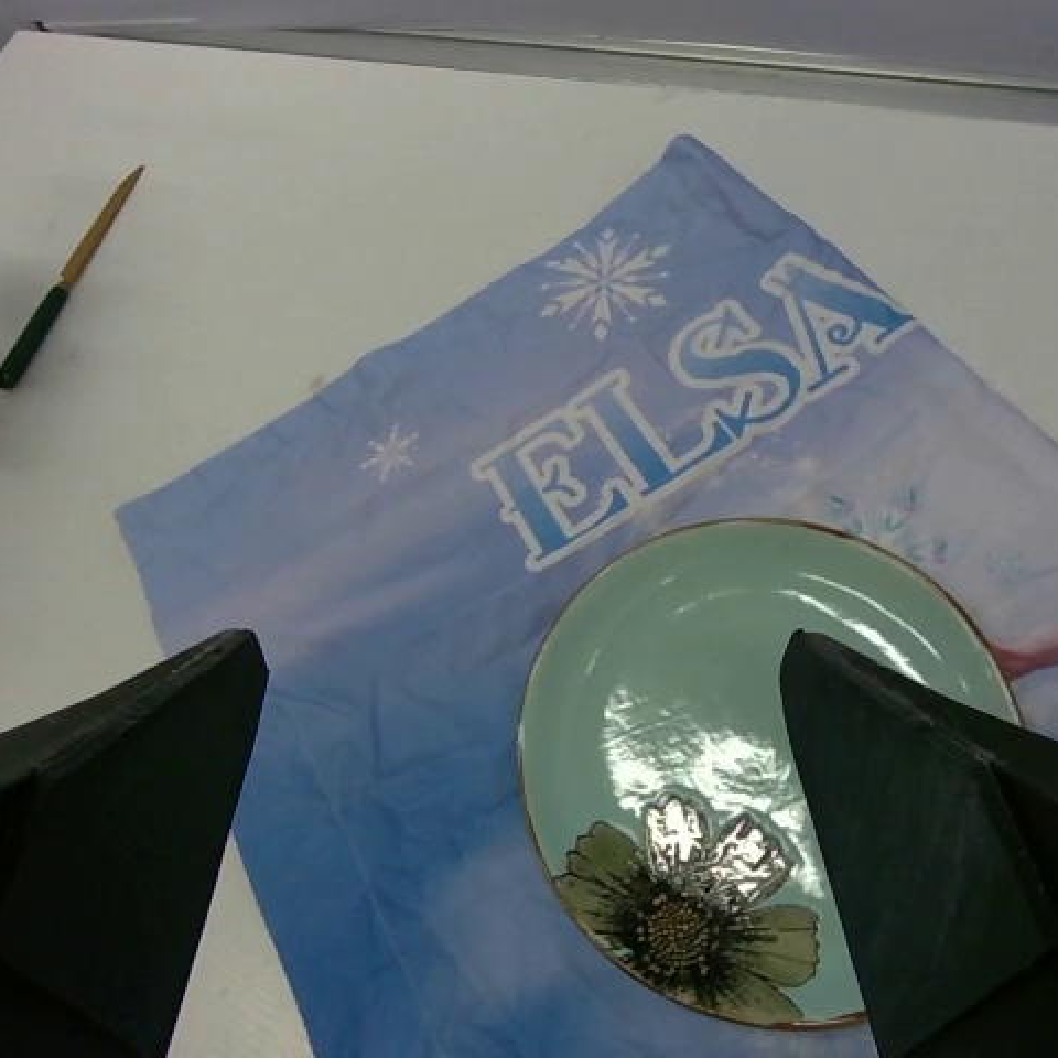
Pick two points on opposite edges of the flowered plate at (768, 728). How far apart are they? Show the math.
True span ≈ 19.8 cm
Opposite edges: (631, 975), (855, 537)
Span in pixels = sqrt((855 - 631)^2 + (975 - 537)^2) = 492 px
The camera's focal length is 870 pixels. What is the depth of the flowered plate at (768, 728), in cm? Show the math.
Distance from the camera = focal length * true span / span in pixels = 870 * 19.8 / 492 = 35.0 cm
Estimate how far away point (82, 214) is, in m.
0.626
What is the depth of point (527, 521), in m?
0.429
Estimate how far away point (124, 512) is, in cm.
50.0
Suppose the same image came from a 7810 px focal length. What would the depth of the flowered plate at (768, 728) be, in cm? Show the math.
Distance from the camera = focal length * true span / span in pixels = 7810 * 19.8 / 492 = 314.3 cm
